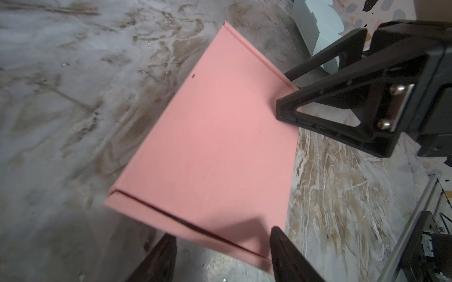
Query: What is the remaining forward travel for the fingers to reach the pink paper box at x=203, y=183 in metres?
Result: 0.010 meters
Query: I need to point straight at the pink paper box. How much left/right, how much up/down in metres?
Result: 0.010 meters to the left / 0.031 meters up
